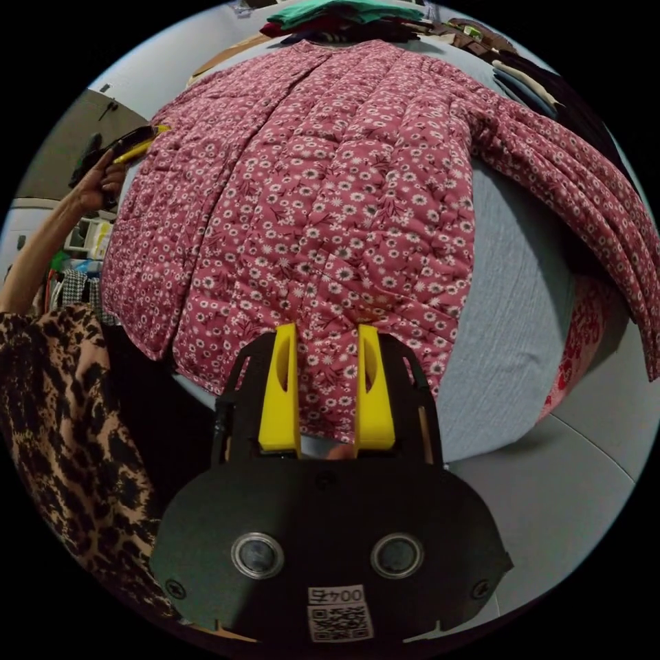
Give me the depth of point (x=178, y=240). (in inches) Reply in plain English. From where the picture was taken, point (x=178, y=240) is about 6.3in away.
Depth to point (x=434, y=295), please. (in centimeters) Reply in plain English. Point (x=434, y=295) sits 13.7cm from the camera.
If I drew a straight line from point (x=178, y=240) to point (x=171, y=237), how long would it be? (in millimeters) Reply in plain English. Point (x=171, y=237) lies at a distance from point (x=178, y=240) of about 16mm.
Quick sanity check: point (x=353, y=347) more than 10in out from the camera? no
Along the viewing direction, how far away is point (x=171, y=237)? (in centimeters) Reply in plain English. Looking through the camera, point (x=171, y=237) is about 15.9cm away.
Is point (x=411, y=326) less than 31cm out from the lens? yes
